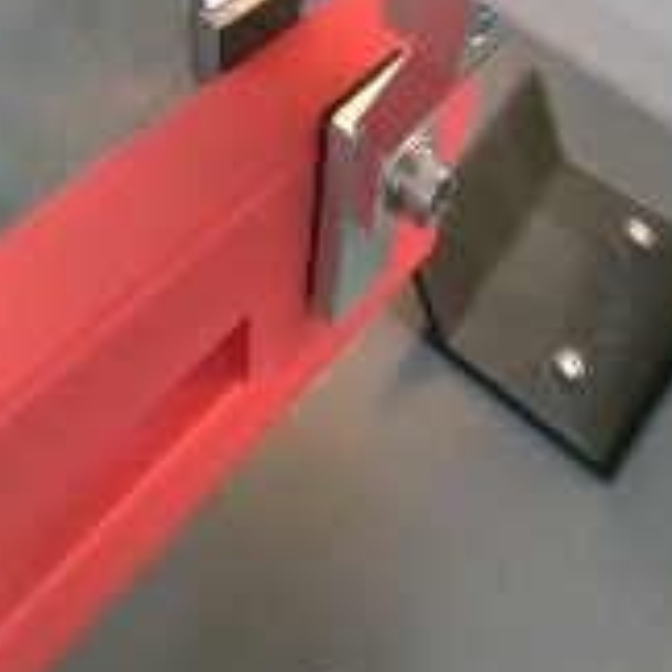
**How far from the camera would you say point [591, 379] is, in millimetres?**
289

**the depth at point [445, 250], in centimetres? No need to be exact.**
29

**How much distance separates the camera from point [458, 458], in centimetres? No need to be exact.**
27

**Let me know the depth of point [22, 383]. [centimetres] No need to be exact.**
9

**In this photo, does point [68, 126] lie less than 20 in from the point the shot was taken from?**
Yes.

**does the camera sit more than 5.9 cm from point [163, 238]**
Yes.

